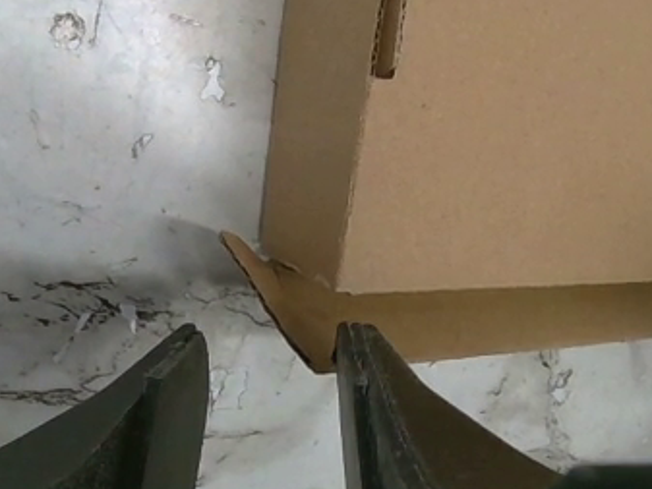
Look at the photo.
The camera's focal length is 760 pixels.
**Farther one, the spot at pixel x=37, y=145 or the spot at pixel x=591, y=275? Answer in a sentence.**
The farther one is the spot at pixel x=591, y=275.

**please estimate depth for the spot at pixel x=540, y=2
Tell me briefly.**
Somewhere near 150 millimetres.

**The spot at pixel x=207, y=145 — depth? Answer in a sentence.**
The depth is 155 millimetres.

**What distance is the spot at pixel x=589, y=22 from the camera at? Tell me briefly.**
158 millimetres from the camera.

